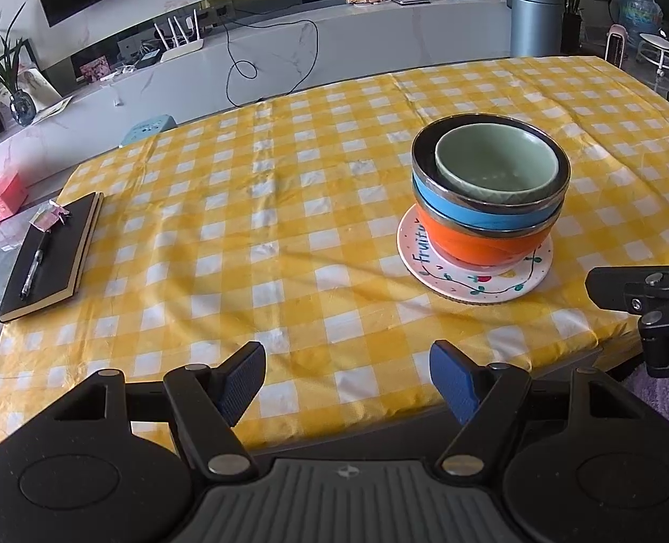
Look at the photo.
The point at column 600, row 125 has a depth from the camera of 48.0 centimeters.
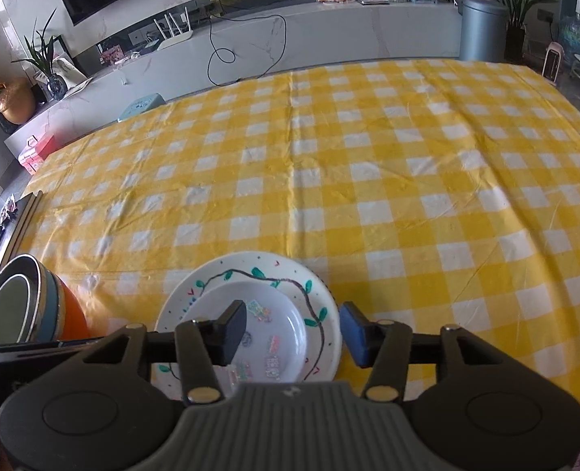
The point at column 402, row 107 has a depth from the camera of 37.1 centimeters.
